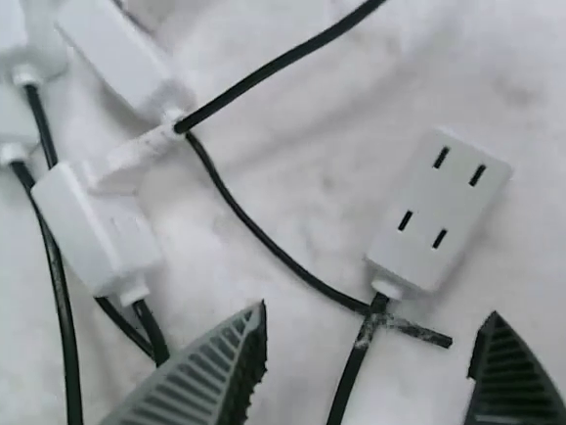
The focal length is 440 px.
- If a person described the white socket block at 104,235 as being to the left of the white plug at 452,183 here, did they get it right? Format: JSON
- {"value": "yes"}
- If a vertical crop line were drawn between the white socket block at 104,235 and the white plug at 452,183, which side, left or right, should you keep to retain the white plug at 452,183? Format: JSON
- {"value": "right"}
